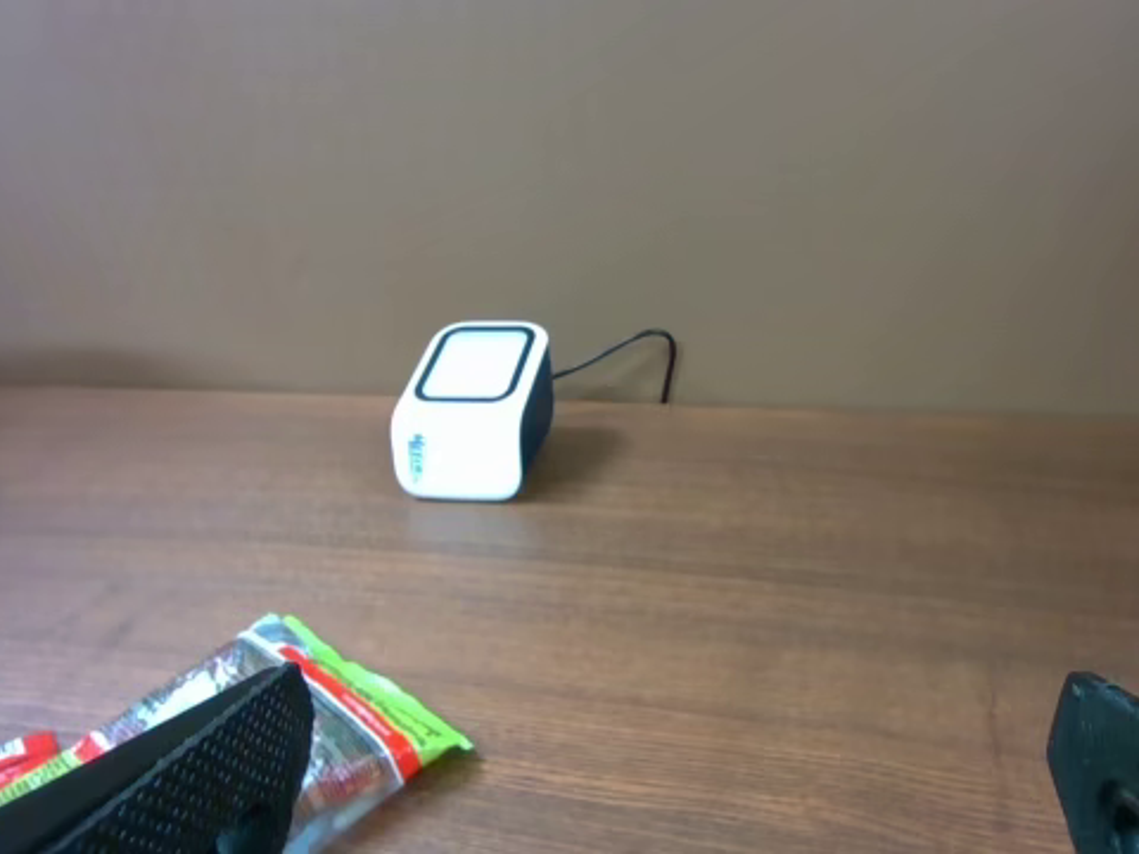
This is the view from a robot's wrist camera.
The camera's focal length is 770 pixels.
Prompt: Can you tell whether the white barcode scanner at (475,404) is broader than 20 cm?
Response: no

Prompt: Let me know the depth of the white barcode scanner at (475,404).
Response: about 50.3 cm

